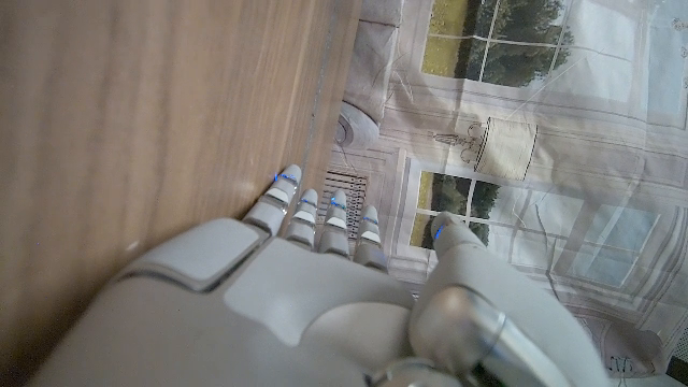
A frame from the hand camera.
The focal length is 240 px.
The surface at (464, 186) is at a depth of 55 centimetres.
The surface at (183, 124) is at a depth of 7 centimetres.
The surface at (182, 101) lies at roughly 7 centimetres from the camera.
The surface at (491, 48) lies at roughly 49 centimetres from the camera.
